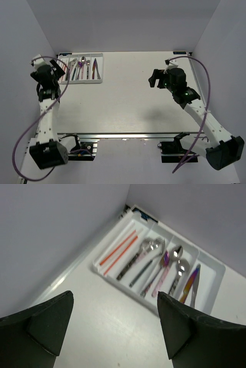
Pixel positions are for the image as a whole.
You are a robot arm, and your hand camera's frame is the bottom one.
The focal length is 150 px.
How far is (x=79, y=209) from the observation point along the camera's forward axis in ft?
1.159

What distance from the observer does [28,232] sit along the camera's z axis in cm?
26.0

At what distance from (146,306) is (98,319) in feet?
0.470

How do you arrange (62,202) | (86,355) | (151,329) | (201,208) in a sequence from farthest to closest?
(201,208), (151,329), (86,355), (62,202)

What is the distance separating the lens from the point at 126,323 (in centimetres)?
41.2

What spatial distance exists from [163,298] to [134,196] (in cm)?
53.6

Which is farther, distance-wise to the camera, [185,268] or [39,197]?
[185,268]

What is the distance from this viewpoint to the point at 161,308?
134 millimetres

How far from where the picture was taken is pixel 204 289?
498 millimetres

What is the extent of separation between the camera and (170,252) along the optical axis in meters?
0.515

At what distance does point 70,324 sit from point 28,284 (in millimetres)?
140

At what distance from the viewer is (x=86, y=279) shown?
1.436ft

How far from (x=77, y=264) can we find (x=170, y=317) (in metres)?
0.386

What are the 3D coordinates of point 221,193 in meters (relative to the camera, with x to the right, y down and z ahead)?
(0.274, -0.229, 0.405)

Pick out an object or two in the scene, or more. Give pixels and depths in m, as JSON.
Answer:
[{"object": "tray", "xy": [184, 242], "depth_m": 0.518}, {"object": "iridescent knife", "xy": [190, 281], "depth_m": 0.496}]

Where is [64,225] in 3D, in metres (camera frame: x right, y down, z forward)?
(-0.126, -0.117, 0.339)

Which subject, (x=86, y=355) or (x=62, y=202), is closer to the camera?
(x=62, y=202)

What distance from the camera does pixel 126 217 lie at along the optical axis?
55.0 centimetres
